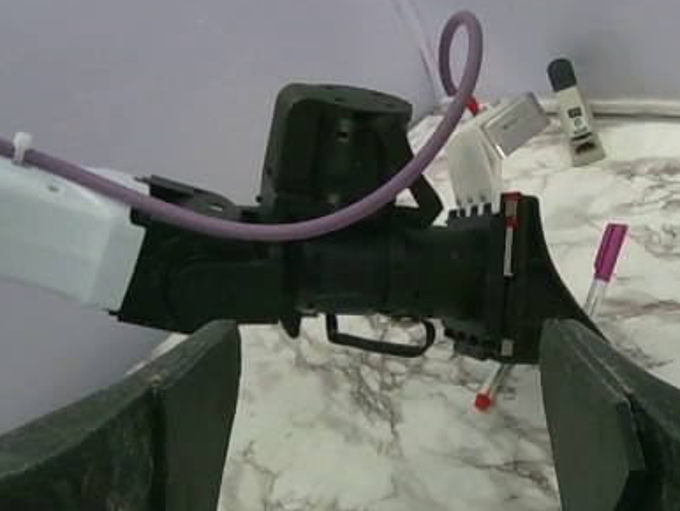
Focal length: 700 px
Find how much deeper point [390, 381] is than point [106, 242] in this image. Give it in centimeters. Around 22.3cm, I think.
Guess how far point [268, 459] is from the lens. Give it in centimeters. 55.1cm.
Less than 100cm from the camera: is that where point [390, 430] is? yep
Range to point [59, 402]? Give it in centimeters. That's 76.9cm.
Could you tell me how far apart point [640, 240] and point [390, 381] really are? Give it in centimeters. Close to 23.2cm.
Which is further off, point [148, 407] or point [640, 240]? It's point [640, 240].
